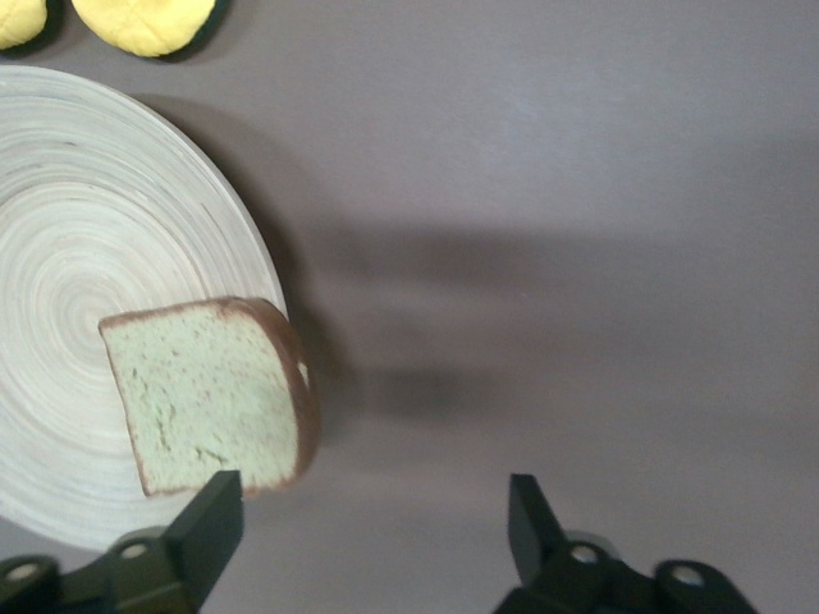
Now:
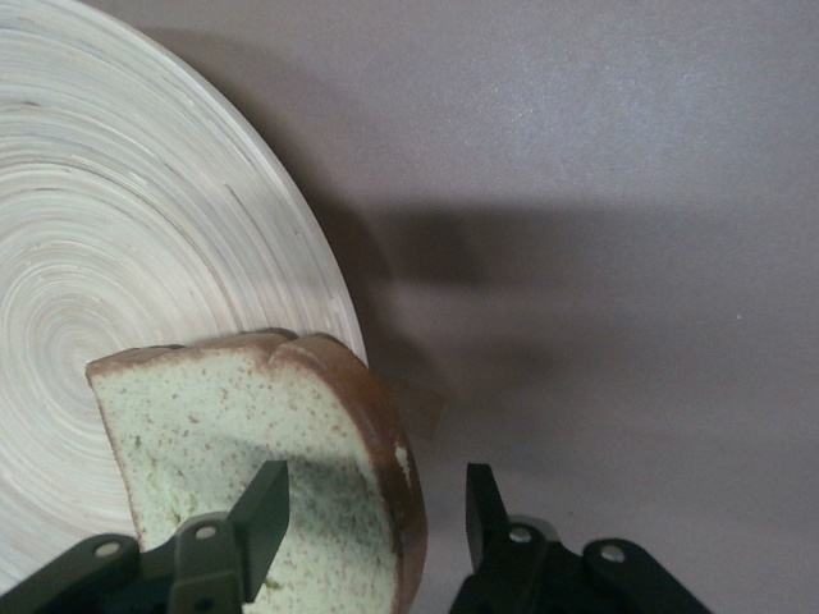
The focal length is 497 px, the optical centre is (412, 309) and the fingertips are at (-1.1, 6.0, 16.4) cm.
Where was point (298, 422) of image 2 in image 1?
[241, 348]
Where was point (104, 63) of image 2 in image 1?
[125, 125]
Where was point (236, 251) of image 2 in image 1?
[206, 245]
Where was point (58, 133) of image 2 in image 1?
[87, 163]
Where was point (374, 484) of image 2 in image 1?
[284, 383]
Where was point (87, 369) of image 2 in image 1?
[99, 323]
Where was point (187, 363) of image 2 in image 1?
[172, 315]
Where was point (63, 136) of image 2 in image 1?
[90, 165]
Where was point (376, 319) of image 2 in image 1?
[301, 293]
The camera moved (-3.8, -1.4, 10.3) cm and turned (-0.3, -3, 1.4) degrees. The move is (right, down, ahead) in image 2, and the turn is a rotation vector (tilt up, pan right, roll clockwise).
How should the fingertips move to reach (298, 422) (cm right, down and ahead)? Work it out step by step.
Same point in image 1: (241, 348)
Lens distortion: small
Corrected for the turn = (241, 348) rotated by (0.3, 3, -1.4) degrees = (271, 349)
Parallax in y = 349 - 422 = -73 px
Pixels from centre = 349 - 309 = 40 px
Depth = (focal length * move down - pixels from centre * move ahead) / parallax = (497 * (-1.4) - 40 * 10.3) / (-73) = (-695.8 - 412) / (-73) = -1107.8 / (-73) = 15.2 cm
Right of the camera = (x - centre x) * depth / focal length = (298 - 412) * 15.2 / 497 = -3.5 cm
Down from the camera = (y - centre y) * depth / focal length = (422 - 309) * 15.2 / 497 = 3.5 cm
From the fingertips = (right, down, depth) - fingertips = (-3.5, 3.5, 15.2) - (-1.1, 6.0, 16.4) = (-2.4, -2.5, -1.2) cm
Would closing now pinch that exact spot? no
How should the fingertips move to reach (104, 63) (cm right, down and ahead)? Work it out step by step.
Same point in image 1: (125, 125)
Lens distortion: small
Corrected for the turn = (125, 125) rotated by (0.3, 3, -1.4) degrees = (154, 134)
Parallax in y = 134 - 63 = 71 px
Pixels from centre = 134 - 309 = -175 px
Depth = (focal length * move down - pixels from centre * move ahead) / parallax = (497 * (-1.4) - (-175) * 10.3) / 71 = (-695.8 - (-1802.5)) / 71 = 1106.7 / 71 = 15.6 cm
Right of the camera ~ -9.8 cm
Down from the camera ~ -7.9 cm
From the fingertips = (right, down, depth) - fingertips = (-9.8, -7.9, 15.6) - (-1.1, 6.0, 16.4) = (-8.7, -13.9, -0.8) cm
Would closing now pinch that exact spot? no
